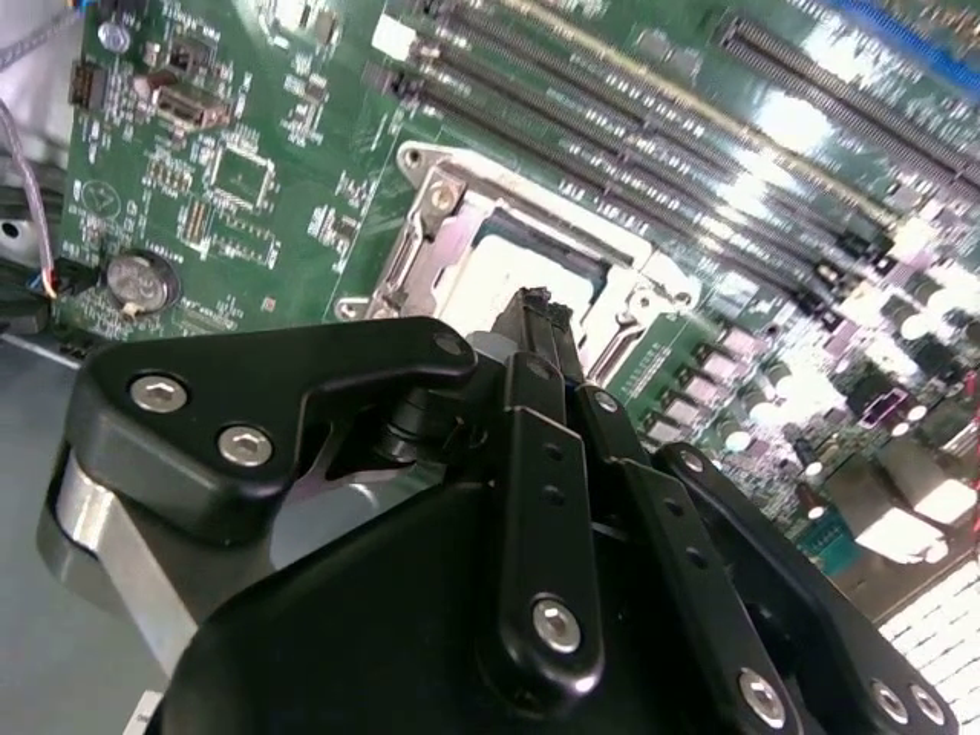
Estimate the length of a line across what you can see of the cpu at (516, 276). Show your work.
Physical size ≈ 4.0 cm
Edges: (434, 293), (562, 267)
Apparent size = sqrt((562 - 434)^2 + (293 - 267)^2) = 131 px
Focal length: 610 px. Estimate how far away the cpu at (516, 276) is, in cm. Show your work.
Distance from the camera = focal length * physical size / apparent size = 610 * 4.0 / 131 = 18.6 cm
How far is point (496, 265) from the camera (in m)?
0.184
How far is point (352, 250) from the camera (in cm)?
19.3
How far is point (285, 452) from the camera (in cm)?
7.6
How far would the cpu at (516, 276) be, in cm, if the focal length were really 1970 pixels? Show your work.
Distance from the camera = focal length * physical size / apparent size = 1970 * 4.0 / 131 = 60.2 cm
